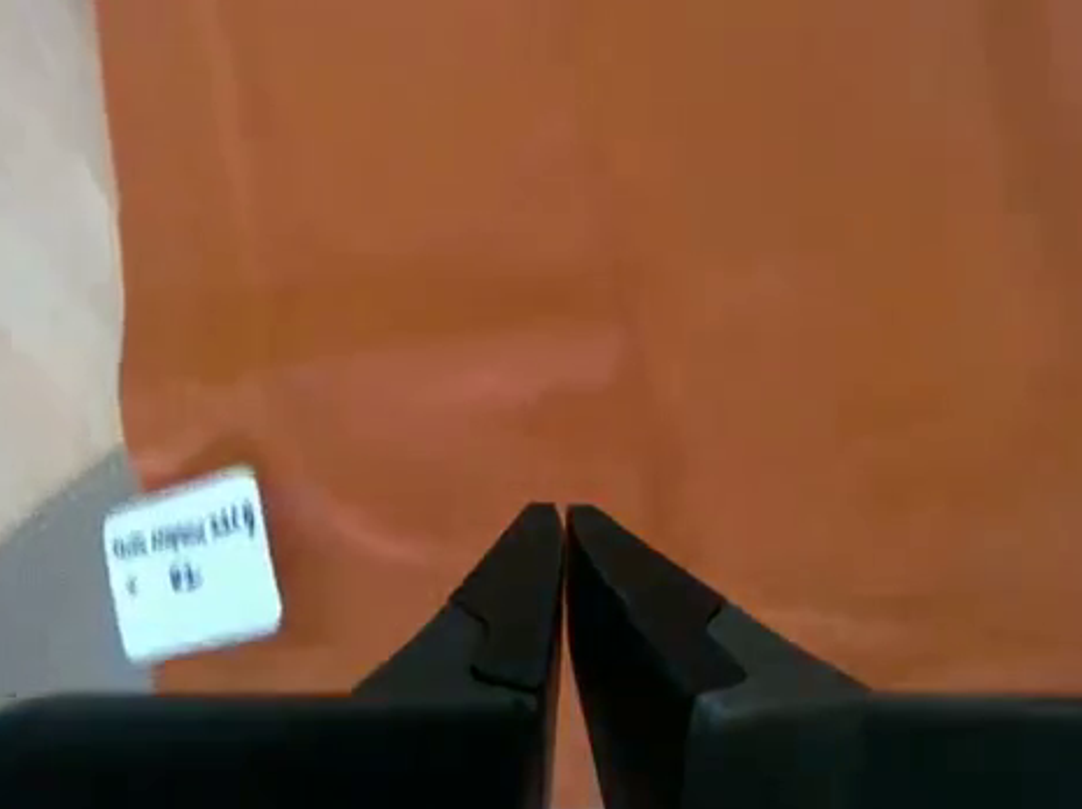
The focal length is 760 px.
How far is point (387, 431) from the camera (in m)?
0.18
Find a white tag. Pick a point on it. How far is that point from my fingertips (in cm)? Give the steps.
Where the fingertips would meet: pixel (570, 534), depth ≈ 10.9 cm
White tag: pixel (191, 582), depth ≈ 18.7 cm
Ahead = object depth - fingertip depth = 18.7 - 10.9 = 7.8 cm
Right of the fingertips ≈ -8.6 cm
Down from the fingertips ≈ 2.5 cm
Straight-line distance = sqrt(ahead^2 + right^2 + down^2) = sqrt(7.8^2 + (-8.6)^2 + 2.5^2) = 11.9 cm
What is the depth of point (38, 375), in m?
0.19
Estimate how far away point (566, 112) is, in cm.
16.7
